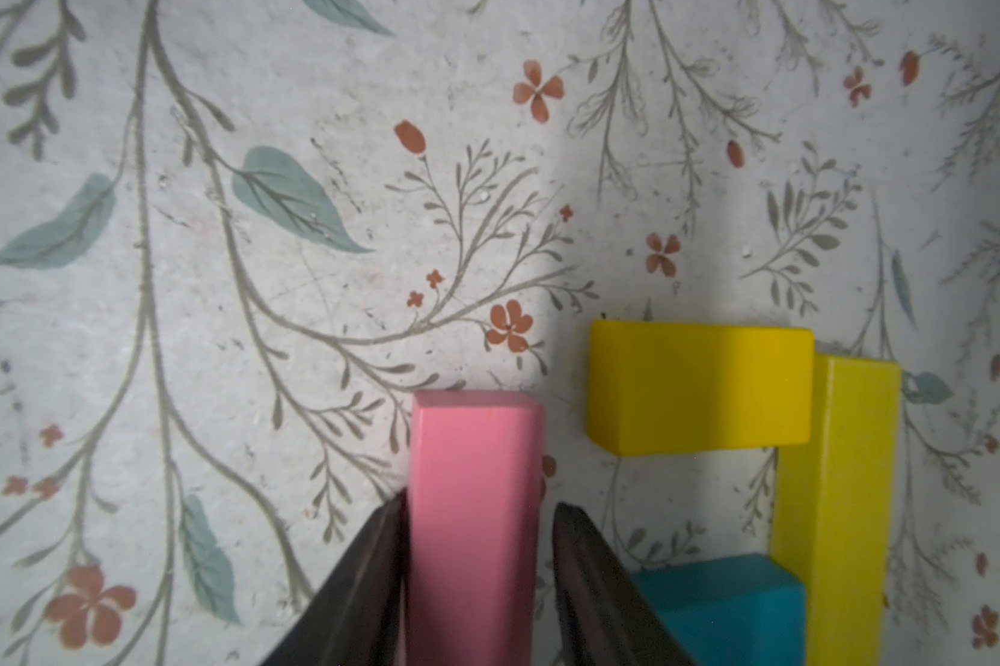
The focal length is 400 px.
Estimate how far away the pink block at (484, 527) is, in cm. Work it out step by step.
Physical size: about 2.7 cm
Edge pixels: (408, 527), (537, 528)
Size in the image = sqrt((537 - 408)^2 + (528 - 527)^2) = 129 px
Depth = focal length * physical size / size in the image = 400 * 2.7 / 129 = 8.4 cm
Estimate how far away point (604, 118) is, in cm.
11.1
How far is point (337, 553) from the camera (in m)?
0.095
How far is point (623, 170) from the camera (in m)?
0.113
